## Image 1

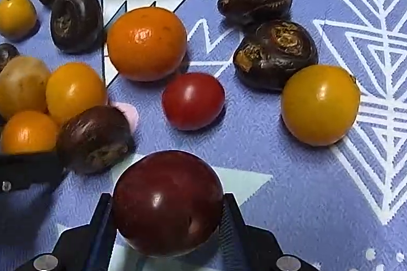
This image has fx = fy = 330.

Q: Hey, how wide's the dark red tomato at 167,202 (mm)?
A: 39 mm
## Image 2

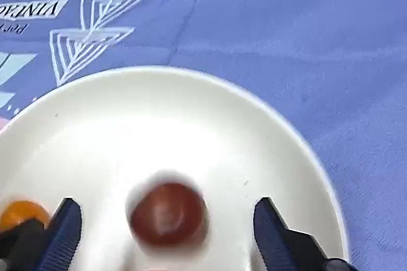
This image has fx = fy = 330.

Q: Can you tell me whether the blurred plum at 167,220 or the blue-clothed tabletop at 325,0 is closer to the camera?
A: the blurred plum
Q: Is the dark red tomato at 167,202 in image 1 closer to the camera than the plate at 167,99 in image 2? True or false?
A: true
